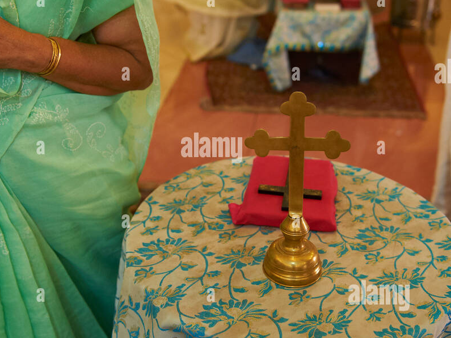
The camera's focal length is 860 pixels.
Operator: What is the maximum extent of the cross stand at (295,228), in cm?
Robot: About 34.1 centimetres, I think.
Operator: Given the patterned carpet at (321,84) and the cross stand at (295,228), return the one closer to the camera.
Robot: The cross stand, by the look of it.
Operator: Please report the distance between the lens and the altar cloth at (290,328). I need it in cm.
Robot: It's roughly 146.2 centimetres from the lens.
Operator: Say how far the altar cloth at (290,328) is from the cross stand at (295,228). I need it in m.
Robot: I get 0.170 metres.
